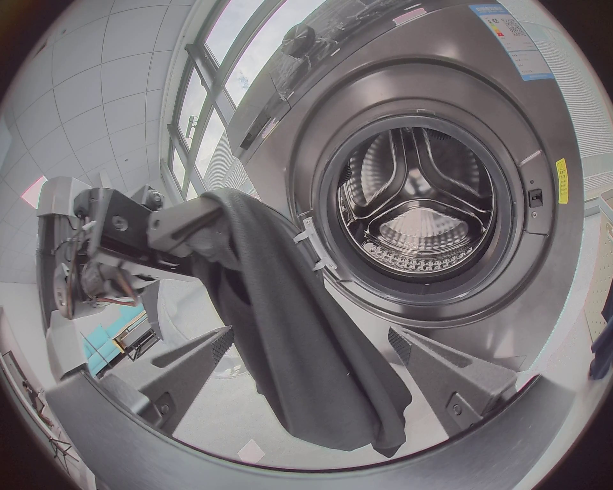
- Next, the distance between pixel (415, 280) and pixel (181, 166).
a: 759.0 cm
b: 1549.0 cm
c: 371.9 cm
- c
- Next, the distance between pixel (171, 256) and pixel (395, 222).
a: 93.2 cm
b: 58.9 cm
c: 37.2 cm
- b
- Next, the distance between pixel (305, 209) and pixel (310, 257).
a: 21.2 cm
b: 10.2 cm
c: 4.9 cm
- b
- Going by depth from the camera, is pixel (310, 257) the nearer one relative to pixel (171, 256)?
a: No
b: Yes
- a
